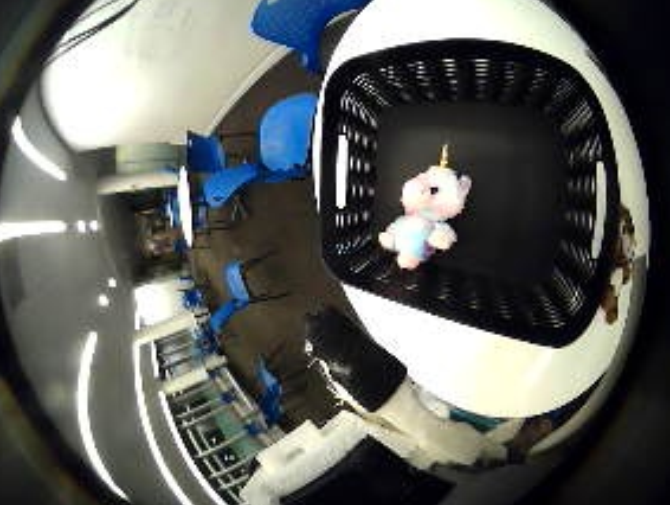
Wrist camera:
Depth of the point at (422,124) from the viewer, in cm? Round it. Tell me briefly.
Relative to the camera, the point at (422,124) sits at a depth of 23 cm.
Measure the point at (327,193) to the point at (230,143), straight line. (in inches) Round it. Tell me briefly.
distance from the point at (327,193) to the point at (230,143) is roughly 116 in
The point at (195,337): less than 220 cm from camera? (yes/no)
No
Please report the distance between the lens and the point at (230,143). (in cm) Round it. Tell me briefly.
The point at (230,143) appears at a camera distance of 216 cm.
